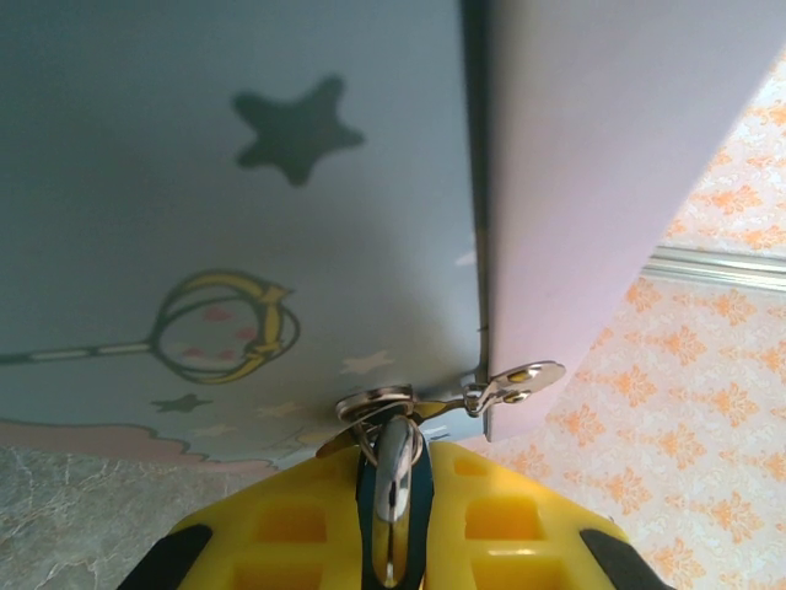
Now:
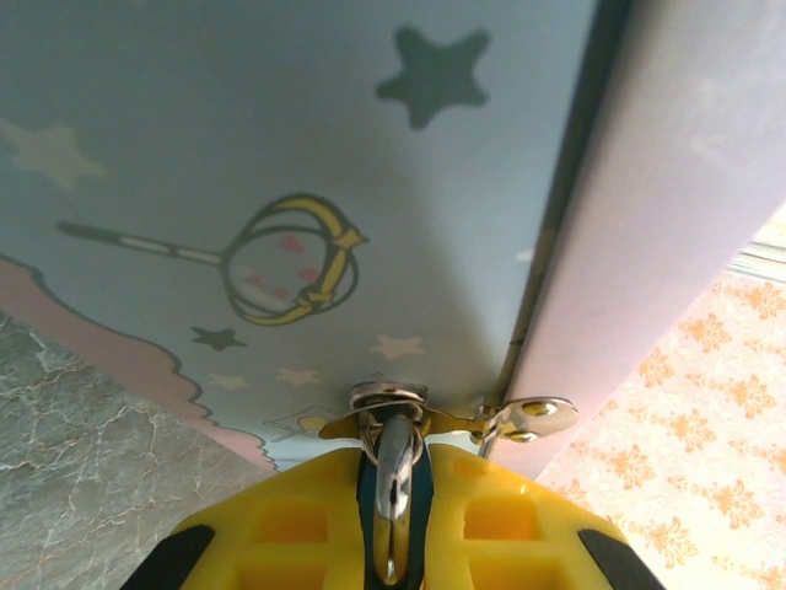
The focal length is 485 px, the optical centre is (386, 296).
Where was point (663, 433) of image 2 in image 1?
[654, 452]
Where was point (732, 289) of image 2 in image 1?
[700, 299]
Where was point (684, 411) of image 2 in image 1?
[671, 427]
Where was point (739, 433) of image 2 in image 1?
[728, 442]
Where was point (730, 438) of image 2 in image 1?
[719, 449]
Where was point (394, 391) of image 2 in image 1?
moved
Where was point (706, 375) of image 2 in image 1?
[687, 388]
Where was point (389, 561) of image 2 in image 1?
moved
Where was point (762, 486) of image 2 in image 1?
[757, 494]
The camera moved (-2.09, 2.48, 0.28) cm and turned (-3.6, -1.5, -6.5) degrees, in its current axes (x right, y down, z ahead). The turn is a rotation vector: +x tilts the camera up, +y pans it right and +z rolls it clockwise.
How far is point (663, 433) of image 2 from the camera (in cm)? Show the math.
In image 1: (654, 452)
Lens distortion: small
Corrected for the turn = (654, 452) rotated by (3.6, 1.5, 6.5) degrees = (648, 451)
Shift in y = 451 - 433 = 18 px
Pixels from centre = 451 - 296 = 155 px
Depth = (focal length × move down - pixels from centre × move ahead) / shift = (485 × 2.48 - 155 × 0.28) / 18 = (1202.8 - 43.4) / 18 = 1159.4 / 18 = 64.4 cm
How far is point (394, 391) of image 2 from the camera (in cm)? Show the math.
In image 1: it moved, so can't triangulate
Estimated depth ≈ 7.6 cm
